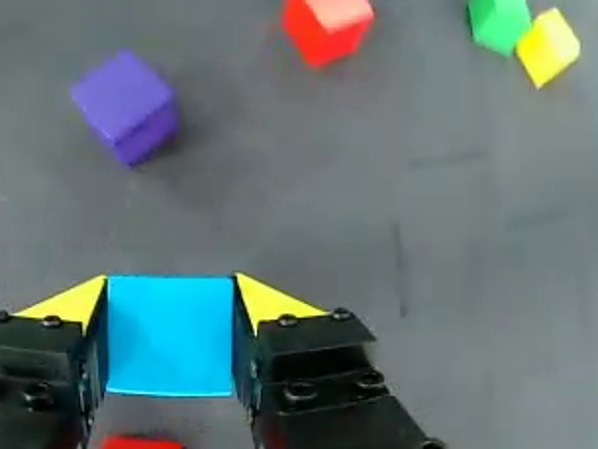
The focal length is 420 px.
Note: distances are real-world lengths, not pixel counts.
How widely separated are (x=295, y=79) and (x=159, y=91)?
7.1 centimetres

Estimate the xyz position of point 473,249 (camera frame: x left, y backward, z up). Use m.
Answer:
(-0.087, -0.193, -0.016)

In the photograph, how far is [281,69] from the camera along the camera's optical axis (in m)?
0.187

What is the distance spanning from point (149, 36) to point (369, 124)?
0.376ft

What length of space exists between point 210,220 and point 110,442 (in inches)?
3.91

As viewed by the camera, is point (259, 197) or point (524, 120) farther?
point (524, 120)

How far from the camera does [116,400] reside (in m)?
0.143

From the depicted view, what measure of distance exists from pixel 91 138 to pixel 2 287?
3.02 inches

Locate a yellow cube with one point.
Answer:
(548, 48)

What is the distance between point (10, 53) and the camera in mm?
155

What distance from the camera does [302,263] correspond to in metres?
0.172

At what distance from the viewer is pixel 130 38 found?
0.565ft

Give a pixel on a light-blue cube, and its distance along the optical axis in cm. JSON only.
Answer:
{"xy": [169, 332], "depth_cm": 9.6}

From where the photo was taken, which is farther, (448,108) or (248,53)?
(448,108)

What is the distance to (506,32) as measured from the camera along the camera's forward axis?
211 millimetres

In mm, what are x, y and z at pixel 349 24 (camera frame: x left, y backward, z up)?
(-26, -169, 86)

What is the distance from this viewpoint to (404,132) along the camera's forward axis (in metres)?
0.196

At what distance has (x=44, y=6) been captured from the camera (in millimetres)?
164

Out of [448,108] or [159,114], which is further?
[448,108]
